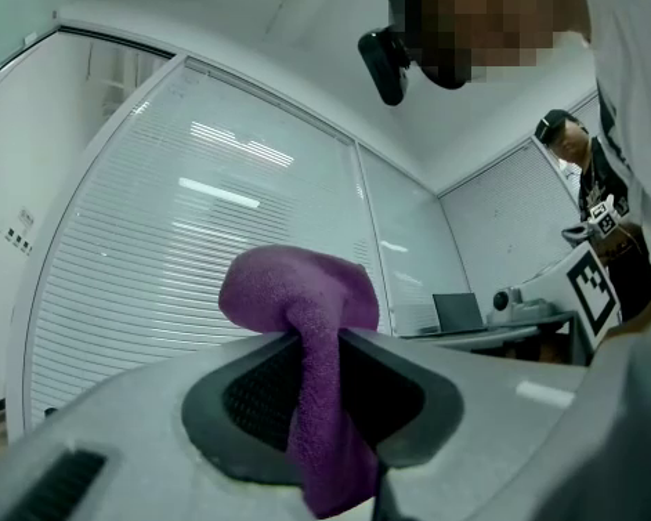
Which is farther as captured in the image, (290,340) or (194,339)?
(194,339)

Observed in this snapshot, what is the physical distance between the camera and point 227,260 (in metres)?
0.622

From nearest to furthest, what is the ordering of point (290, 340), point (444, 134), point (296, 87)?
point (290, 340) < point (296, 87) < point (444, 134)

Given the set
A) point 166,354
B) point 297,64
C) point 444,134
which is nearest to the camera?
point 166,354

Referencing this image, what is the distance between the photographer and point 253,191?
2.489 ft

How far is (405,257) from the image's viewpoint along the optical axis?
1260mm

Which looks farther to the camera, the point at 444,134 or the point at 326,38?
the point at 444,134

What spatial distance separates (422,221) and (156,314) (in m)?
1.738

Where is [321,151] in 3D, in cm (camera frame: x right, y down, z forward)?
(-2.2, -64.1, 111.9)

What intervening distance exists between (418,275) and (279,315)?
132.7cm

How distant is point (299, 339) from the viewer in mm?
97

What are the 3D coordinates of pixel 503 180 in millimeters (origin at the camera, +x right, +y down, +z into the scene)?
(1704, -696, 1542)

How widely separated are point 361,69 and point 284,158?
2153 mm

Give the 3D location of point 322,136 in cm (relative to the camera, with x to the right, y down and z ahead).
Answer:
(-1.4, -79.4, 118.7)

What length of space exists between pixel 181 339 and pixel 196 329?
0.158ft

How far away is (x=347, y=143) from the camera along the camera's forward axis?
4.438ft

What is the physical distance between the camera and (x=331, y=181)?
42.19 inches

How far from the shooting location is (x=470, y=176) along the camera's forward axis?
1794 mm

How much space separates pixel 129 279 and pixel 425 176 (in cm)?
250.7

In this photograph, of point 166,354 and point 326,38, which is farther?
point 326,38

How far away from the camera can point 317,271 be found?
11.3 cm

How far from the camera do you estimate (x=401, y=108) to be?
8.054 ft

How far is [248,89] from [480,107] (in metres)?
2.414
